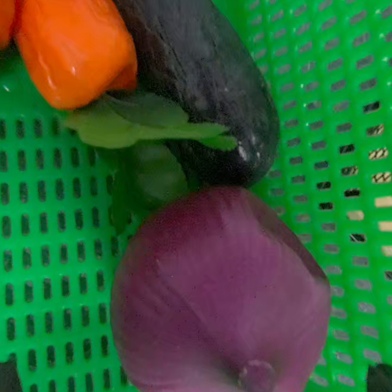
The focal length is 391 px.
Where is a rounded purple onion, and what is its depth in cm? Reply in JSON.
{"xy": [218, 306], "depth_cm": 10.8}
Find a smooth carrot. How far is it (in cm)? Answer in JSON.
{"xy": [71, 28], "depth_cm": 12.7}
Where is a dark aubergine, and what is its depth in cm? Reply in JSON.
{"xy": [185, 52], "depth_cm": 14.2}
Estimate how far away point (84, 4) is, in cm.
12.9
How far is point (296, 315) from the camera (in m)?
0.113
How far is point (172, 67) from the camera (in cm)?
14.3
